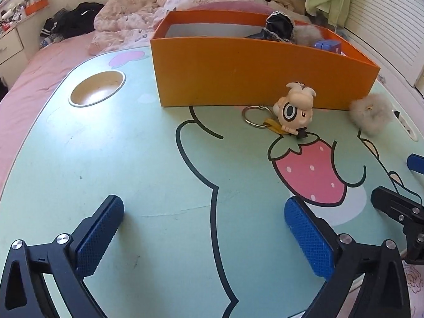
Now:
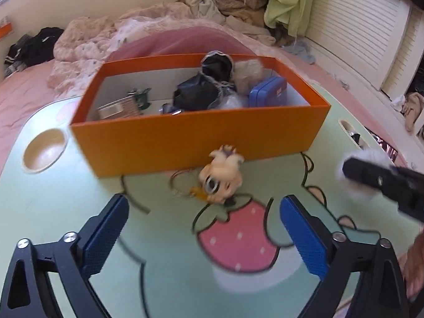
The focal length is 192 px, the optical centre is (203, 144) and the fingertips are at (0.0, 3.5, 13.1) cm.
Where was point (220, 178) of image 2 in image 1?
[298, 104]
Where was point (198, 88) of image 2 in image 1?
[266, 38]
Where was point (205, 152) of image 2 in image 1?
[275, 91]
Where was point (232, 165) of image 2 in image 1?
[308, 94]
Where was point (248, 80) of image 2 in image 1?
[308, 39]
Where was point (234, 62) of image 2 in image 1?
[294, 25]
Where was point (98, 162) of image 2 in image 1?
[169, 87]
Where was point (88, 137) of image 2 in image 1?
[167, 54]
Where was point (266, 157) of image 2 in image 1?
[325, 108]
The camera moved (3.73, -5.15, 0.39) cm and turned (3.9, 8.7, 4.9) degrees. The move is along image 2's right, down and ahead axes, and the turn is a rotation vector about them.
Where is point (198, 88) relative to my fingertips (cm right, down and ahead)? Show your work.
In image 1: (266, 38)
Lens distortion: too large to triangulate
Estimated depth ≈ 21.3 cm
Right of the camera = (x - centre x) × depth / focal length = (198 - 203) × 21.3 / 192 = -0.6 cm
Down from the camera = (y - centre y) × depth / focal length = (88 - 144) × 21.3 / 192 = -6.2 cm
Offset = (right, down, depth) - fingertips = (-0.6, -6.2, 21.3) - (0.0, 3.5, 13.1) = (-0.6, -9.7, 8.2) cm
Would closing now pinch that exact spot? no
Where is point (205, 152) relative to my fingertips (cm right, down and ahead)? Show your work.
In image 1: (275, 91)
Lens distortion: too large to triangulate
Estimated depth ≈ 16.7 cm
Right of the camera = (x - centre x) × depth / focal length = (205 - 203) × 16.7 / 192 = 0.2 cm
Down from the camera = (y - centre y) × depth / focal length = (152 - 144) × 16.7 / 192 = 0.7 cm
Offset = (right, down, depth) - fingertips = (0.2, 0.7, 16.7) - (0.0, 3.5, 13.1) = (0.2, -2.8, 3.6) cm
Would closing now pinch that exact spot? no
